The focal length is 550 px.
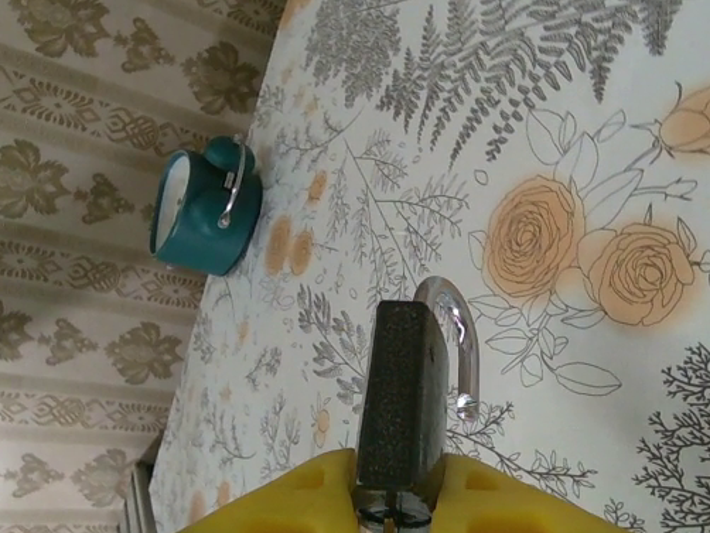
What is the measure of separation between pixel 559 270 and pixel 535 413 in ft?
0.137

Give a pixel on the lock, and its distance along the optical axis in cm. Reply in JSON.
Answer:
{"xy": [399, 376], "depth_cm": 8.6}

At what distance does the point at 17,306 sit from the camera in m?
0.515

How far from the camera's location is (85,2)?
1.573 ft

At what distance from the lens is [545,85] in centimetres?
17.9

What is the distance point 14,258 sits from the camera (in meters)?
0.504

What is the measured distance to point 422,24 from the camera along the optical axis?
25.9 cm

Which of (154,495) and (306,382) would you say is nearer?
(306,382)

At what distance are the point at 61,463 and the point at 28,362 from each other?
11.3 cm

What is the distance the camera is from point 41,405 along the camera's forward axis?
0.543 metres

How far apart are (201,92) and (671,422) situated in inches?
19.98

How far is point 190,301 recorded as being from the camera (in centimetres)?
57.9

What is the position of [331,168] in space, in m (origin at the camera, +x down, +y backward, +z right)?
(-0.055, -0.314, -0.013)

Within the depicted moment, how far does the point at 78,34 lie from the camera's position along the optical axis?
48.3cm

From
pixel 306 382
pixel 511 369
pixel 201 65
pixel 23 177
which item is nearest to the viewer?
pixel 511 369

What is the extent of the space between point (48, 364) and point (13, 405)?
0.049 m

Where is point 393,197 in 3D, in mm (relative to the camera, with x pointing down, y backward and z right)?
(-31, -248, 18)

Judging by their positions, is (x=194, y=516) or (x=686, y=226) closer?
(x=686, y=226)
